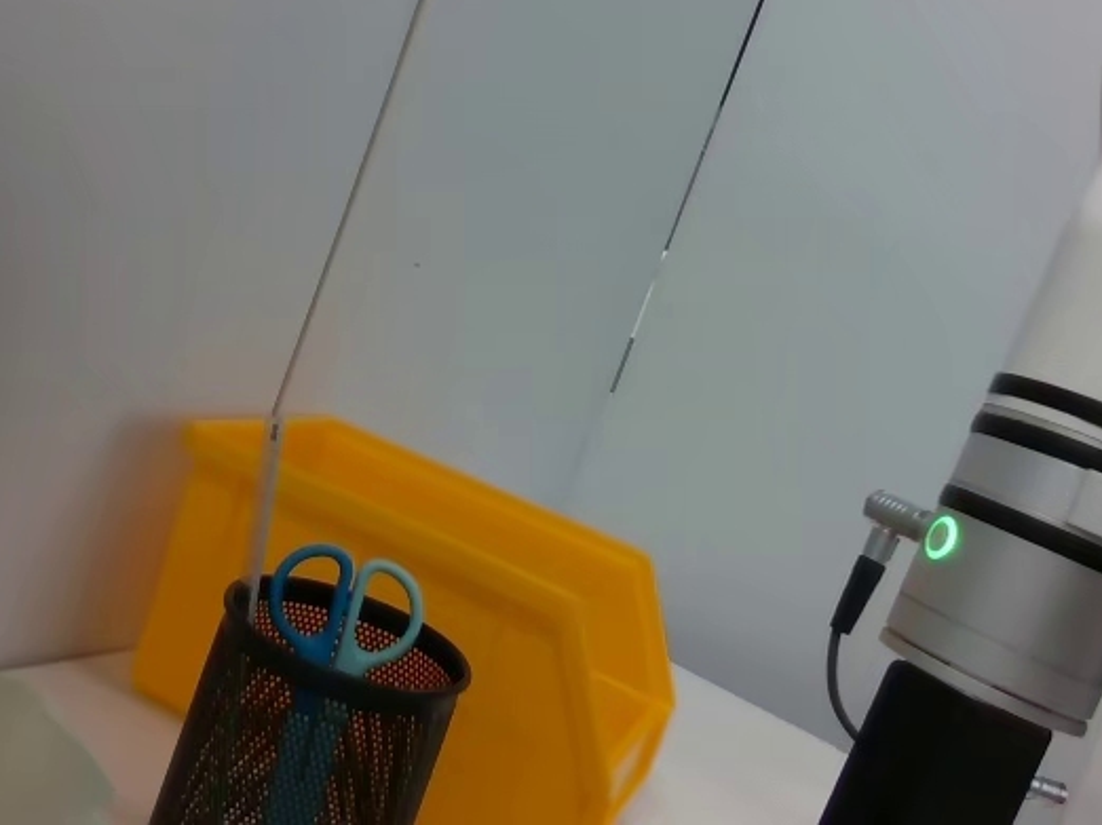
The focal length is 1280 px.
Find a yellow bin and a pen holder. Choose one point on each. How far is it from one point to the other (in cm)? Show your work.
Yellow bin: at (545, 602), depth ≈ 48.1 cm
Pen holder: at (292, 741), depth ≈ 37.3 cm
Offset across the image ≈ 8.3 cm
Depth offset = 48.1 - 37.3 = 10.8 cm
Straight-line distance = √(offset across the image² + depth offset²) = √(8.3² + 10.8²) = 13.6 cm
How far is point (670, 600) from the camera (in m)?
0.952
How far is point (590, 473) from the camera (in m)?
0.976
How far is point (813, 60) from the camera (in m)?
0.926
